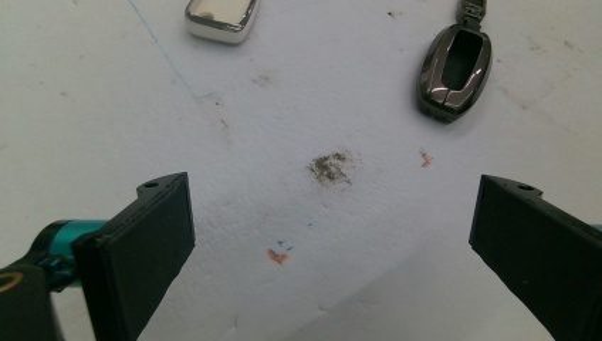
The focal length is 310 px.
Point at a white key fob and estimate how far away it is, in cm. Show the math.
Pixel: (220, 19)
Opposite edges: (186, 22), (252, 22)
Size in pixels = 252 - 186 = 66 px
Physical size ≈ 4.2 cm
Depth = focal length × physical size / size in pixels = 310 × 4.2 / 66 = 19.7 cm
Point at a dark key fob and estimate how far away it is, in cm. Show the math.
Pixel: (456, 66)
Opposite edges: (429, 49), (488, 69)
Size in pixels = √((488 - 429)² + (69 - 49)²) = 62 px
Physical size ≈ 3.9 cm
Depth = focal length × physical size / size in pixels = 310 × 3.9 / 62 = 19.5 cm
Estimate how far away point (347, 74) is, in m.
0.203
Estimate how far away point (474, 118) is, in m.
0.194
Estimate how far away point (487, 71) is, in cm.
19.7
